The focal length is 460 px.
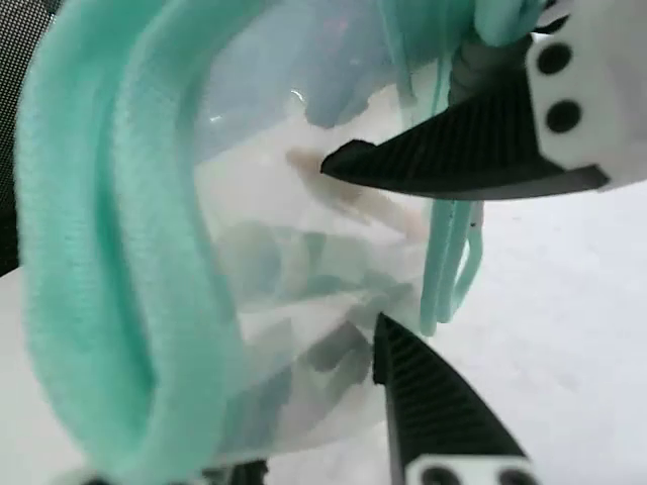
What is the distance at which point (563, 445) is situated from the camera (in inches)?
9.92

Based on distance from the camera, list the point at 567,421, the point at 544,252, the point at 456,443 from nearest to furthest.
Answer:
the point at 456,443
the point at 567,421
the point at 544,252

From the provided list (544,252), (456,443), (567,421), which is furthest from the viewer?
(544,252)

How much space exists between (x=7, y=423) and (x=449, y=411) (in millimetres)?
392

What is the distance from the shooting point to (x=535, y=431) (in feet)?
0.859

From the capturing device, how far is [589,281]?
0.342 meters

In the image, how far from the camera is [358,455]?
27.4 centimetres

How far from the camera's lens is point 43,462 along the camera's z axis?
322 millimetres

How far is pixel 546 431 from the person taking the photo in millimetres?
260

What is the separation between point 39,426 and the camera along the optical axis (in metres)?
0.347

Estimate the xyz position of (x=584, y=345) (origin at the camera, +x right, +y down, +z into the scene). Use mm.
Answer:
(171, 68, 301)

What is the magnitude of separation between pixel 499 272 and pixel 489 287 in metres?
0.019

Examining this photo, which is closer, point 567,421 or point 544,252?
point 567,421

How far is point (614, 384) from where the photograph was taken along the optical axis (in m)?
0.273

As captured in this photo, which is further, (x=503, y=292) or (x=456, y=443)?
(x=503, y=292)

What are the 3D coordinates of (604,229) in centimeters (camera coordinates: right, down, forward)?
(23.2, -1.0, 38.0)

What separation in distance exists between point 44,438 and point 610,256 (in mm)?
450

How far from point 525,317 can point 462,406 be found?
256mm

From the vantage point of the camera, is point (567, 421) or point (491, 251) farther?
point (491, 251)

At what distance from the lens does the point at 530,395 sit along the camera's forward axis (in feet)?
0.922

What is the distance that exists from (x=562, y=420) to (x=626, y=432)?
3.2 cm

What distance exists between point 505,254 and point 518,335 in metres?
0.086

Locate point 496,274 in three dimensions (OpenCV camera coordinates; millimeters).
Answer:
(138, 26, 366)
